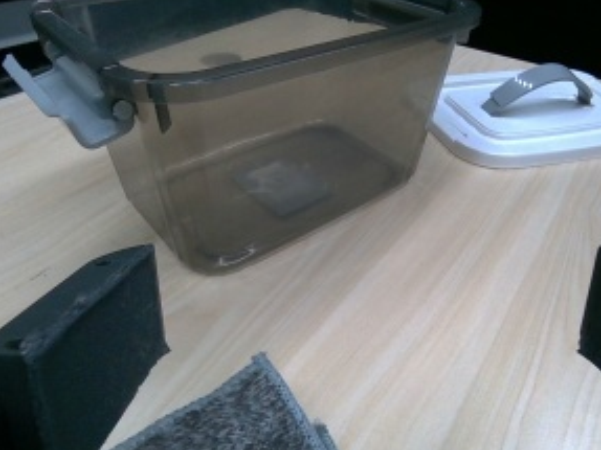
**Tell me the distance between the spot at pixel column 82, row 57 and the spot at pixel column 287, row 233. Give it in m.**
0.144 m

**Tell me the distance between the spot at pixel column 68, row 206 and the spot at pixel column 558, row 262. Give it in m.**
0.336 m

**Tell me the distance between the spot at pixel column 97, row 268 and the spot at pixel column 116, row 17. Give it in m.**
0.268 m

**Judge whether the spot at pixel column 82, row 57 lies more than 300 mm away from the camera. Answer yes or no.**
no

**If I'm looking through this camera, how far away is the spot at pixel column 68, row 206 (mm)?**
329 mm

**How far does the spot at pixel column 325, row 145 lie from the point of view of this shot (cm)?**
26.3 cm

